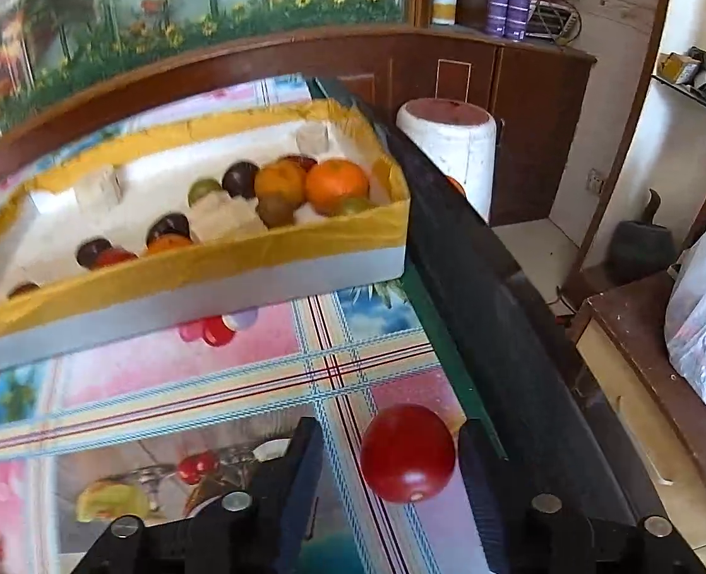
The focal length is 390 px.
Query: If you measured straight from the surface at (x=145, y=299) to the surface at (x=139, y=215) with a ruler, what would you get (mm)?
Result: 129 millimetres
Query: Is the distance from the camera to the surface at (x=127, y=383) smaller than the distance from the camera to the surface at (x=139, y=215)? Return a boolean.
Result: True
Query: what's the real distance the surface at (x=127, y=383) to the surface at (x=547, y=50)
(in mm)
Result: 1318 millimetres
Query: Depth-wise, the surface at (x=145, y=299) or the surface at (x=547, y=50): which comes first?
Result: The surface at (x=145, y=299)
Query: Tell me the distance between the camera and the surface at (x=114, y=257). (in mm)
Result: 175 millimetres
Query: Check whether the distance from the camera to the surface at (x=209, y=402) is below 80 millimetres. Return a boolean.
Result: False
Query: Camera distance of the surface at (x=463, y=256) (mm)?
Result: 185 millimetres
